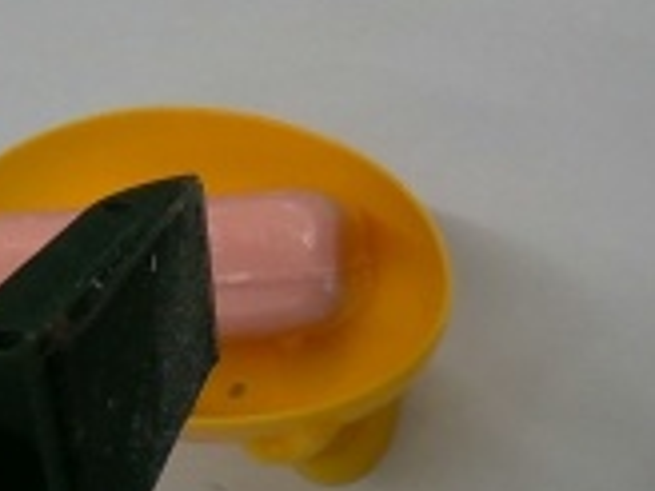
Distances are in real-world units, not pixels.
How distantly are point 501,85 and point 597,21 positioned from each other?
4.1 cm

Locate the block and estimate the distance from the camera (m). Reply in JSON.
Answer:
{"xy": [265, 257], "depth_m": 0.170}

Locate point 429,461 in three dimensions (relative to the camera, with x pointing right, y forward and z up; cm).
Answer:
(2.6, 21.4, -5.2)

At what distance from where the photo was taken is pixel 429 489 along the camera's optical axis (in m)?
0.210

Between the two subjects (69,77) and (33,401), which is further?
(69,77)

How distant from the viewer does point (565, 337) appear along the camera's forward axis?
0.725 ft

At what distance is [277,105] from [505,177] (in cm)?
8.4

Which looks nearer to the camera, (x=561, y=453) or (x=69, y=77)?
(x=561, y=453)

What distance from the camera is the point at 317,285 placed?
0.169 m

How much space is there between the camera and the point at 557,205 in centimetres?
24.3

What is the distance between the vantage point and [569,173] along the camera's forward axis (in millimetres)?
248

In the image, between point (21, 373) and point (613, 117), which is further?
point (613, 117)

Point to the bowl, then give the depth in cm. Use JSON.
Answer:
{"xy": [385, 297], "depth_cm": 18.9}

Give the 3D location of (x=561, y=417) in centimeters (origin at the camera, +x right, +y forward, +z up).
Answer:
(5.8, 21.0, -4.2)

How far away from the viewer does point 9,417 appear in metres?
0.071

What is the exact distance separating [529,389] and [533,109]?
93 mm

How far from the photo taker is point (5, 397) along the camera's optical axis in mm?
70

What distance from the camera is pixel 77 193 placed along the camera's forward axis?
232mm

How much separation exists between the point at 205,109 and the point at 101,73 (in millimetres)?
120
